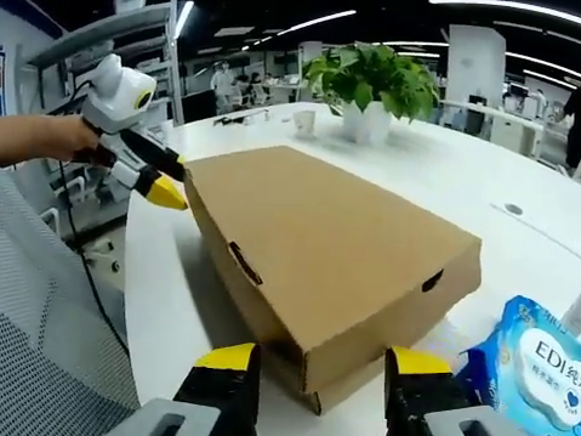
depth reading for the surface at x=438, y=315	126 millimetres
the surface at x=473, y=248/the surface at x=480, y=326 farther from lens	the surface at x=480, y=326
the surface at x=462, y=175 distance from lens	477 millimetres
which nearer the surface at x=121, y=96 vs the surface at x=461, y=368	the surface at x=461, y=368
